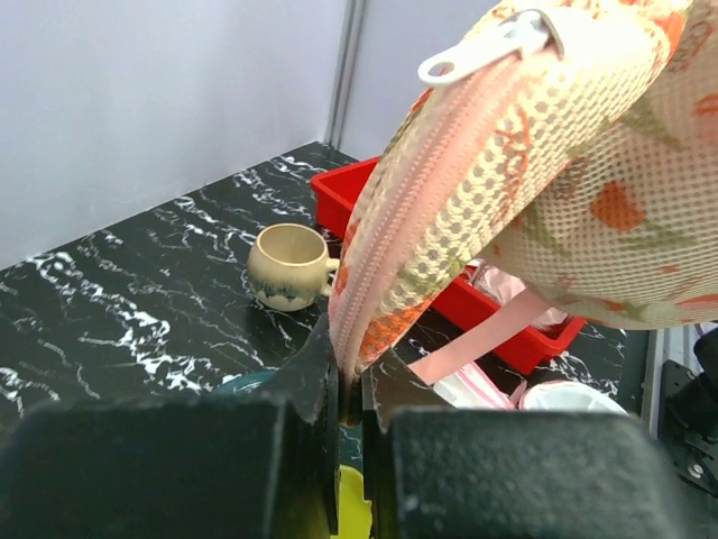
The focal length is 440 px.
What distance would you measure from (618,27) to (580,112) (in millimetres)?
24

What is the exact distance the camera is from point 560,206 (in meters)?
0.138

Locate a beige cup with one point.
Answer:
(286, 264)

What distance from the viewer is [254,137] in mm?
804

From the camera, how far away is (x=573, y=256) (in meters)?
0.145

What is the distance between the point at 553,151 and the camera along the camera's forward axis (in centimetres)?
9.2

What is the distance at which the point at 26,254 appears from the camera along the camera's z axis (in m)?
0.545

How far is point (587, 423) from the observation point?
1.33 inches

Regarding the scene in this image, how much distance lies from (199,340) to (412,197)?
47.2 centimetres

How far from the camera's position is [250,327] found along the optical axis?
0.535 m

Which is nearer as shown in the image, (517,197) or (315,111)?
(517,197)

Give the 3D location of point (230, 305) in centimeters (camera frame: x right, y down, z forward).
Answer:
(-16.5, 4.1, 55.5)

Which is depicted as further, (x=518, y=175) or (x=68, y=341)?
(x=68, y=341)

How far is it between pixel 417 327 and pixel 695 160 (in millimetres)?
483

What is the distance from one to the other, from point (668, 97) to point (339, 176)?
0.622 meters

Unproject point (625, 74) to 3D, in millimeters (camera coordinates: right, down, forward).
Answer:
(59, -44, 96)

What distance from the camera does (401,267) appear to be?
0.087 m

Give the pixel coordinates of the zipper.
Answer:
[415,213]

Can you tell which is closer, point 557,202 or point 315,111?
point 557,202
